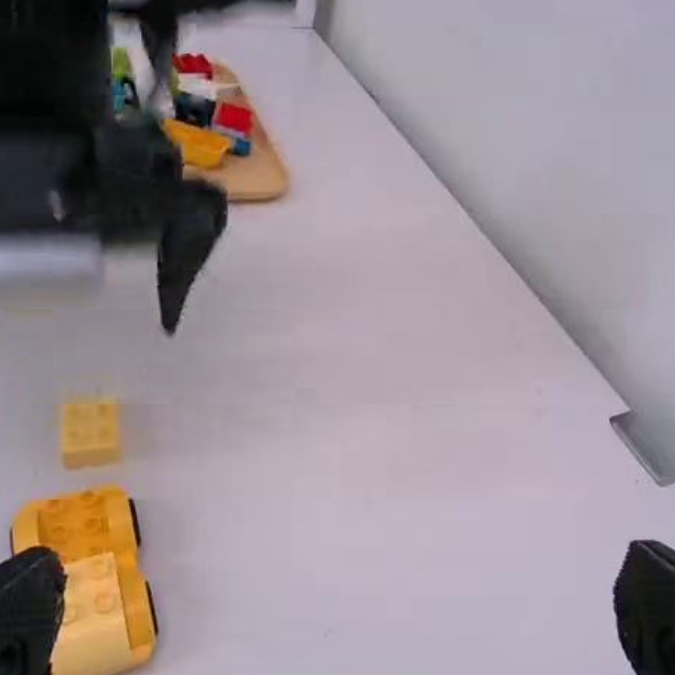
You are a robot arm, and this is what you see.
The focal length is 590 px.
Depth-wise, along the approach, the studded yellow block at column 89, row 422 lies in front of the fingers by 225 mm.
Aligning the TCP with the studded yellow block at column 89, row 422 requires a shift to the left.
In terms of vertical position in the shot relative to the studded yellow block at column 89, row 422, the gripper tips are further down.
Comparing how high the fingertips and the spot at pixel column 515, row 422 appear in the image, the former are lower.
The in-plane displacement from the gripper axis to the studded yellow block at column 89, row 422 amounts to 151 mm to the left and 110 mm down.
